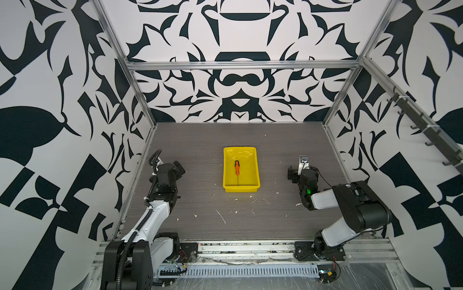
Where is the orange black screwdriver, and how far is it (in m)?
(237, 163), 1.001 m
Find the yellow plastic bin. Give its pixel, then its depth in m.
(248, 181), 0.967 m
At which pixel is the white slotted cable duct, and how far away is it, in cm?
(190, 271), 71.5 cm
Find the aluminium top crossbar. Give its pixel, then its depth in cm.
(175, 65), 95.5 cm
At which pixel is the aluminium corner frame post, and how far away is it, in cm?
(112, 32), 82.4 cm
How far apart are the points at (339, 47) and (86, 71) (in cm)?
112.9
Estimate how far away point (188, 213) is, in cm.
86.7
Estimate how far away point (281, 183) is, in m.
0.96
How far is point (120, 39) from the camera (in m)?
0.87
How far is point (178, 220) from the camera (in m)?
0.84
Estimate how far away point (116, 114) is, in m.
0.91
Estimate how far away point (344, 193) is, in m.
0.51
